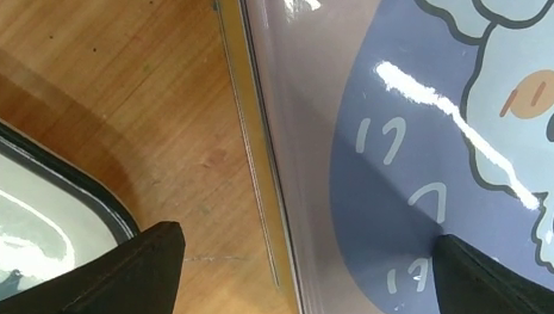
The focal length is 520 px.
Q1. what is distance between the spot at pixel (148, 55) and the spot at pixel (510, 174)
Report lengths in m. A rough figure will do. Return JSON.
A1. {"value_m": 0.11}

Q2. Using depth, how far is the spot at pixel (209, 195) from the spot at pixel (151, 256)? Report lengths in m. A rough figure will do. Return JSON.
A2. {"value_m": 0.07}

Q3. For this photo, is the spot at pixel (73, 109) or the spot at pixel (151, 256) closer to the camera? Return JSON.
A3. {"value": "spot at pixel (151, 256)"}

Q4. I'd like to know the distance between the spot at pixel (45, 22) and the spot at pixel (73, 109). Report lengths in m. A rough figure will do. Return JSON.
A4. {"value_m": 0.03}

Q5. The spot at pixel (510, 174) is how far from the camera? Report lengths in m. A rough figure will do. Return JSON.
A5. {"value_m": 0.14}

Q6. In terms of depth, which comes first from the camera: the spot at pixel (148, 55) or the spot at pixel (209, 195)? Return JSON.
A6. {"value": "spot at pixel (148, 55)"}

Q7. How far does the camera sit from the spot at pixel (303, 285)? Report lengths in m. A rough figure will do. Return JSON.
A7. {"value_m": 0.14}

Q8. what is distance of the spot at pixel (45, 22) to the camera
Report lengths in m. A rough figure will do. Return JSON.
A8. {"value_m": 0.15}

